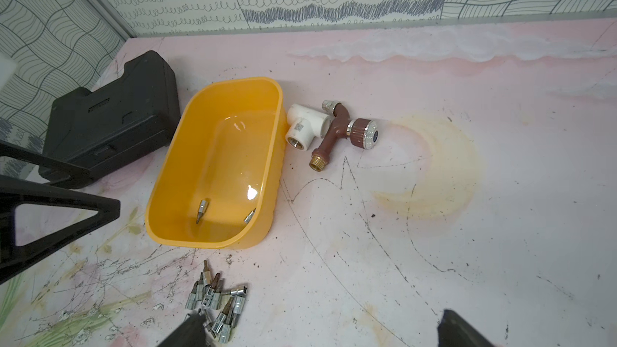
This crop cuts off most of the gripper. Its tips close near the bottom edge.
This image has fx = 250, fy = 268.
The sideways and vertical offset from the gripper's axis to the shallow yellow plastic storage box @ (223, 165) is 16.0 cm left and 6.8 cm down.
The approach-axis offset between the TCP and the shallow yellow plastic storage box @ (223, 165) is 31.2 cm.
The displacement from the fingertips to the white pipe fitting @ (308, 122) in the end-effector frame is 1.8 cm left, 0.1 cm up and 30.0 cm forward.
